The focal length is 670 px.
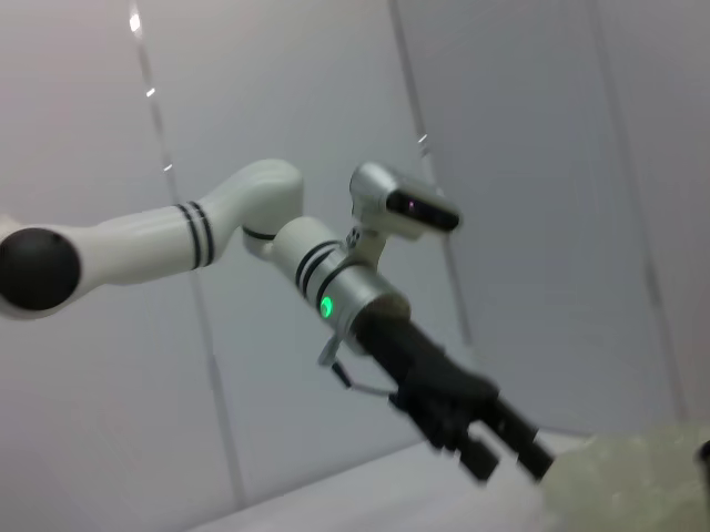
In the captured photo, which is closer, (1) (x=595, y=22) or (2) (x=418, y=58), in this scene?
(1) (x=595, y=22)

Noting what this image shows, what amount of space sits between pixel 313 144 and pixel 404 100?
176mm

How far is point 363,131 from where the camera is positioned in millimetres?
1060

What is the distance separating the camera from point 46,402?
0.868 m

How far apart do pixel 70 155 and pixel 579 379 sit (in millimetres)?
730

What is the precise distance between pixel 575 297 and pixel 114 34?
0.716 metres

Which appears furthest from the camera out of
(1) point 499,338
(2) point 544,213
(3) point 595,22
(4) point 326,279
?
(1) point 499,338

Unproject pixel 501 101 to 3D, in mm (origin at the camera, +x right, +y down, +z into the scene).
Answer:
(183, -218, 884)

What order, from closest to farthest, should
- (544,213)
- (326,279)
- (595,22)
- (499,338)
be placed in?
(326,279) → (595,22) → (544,213) → (499,338)

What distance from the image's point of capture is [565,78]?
775 millimetres

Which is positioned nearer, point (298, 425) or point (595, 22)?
point (595, 22)

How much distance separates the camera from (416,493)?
0.828m

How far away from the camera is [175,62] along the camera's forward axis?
969mm

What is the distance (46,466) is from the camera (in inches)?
33.89

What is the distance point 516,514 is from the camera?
689 mm

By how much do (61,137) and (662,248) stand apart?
0.756 meters

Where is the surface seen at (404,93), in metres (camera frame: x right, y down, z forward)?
(0.068, -0.282, 1.091)

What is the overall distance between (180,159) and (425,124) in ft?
1.246

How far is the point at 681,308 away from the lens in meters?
0.698

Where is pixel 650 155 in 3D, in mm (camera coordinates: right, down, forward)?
(294, -114, 691)

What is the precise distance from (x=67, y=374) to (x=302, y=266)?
17.25 inches

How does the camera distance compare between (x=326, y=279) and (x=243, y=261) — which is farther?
(x=243, y=261)

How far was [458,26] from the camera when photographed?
93.7cm
